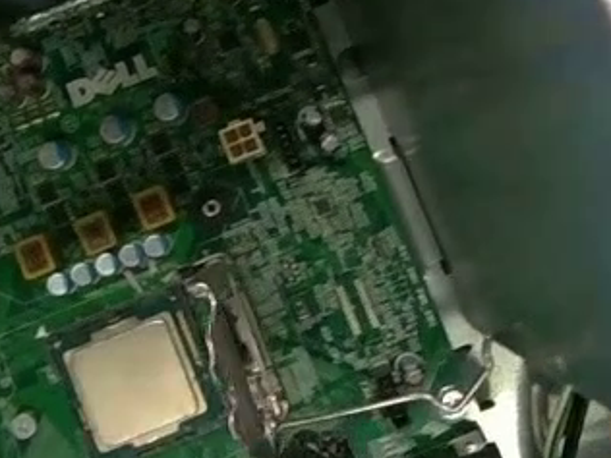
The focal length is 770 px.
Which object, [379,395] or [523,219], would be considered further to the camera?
[379,395]

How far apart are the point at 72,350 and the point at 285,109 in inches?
3.63

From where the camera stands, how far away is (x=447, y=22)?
13.9 centimetres

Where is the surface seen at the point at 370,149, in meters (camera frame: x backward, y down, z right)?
(-0.226, -0.024, 0.019)

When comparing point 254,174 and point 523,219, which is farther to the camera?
point 254,174

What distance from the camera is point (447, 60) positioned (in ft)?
0.49

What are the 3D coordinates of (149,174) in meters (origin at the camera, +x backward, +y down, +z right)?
(-0.222, -0.016, -0.046)

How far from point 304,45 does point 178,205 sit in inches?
2.36

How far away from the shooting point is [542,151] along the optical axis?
0.399ft

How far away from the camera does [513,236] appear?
0.512 feet

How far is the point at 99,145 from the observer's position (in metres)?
0.22

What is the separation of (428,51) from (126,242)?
106mm

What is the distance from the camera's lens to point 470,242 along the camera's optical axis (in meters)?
0.19

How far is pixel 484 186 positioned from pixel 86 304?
0.12 metres

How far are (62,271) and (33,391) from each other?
36mm

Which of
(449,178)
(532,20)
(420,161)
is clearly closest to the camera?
(532,20)

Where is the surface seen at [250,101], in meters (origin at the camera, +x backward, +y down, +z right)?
(-0.223, -0.038, -0.016)

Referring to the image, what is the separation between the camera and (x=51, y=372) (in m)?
0.22

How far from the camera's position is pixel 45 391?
0.729ft

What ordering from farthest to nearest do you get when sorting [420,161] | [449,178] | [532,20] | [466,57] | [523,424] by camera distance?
[523,424], [420,161], [449,178], [466,57], [532,20]

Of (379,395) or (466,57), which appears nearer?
(466,57)

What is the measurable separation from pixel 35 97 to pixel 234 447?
4.60 inches

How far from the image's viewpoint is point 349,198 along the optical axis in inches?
8.90
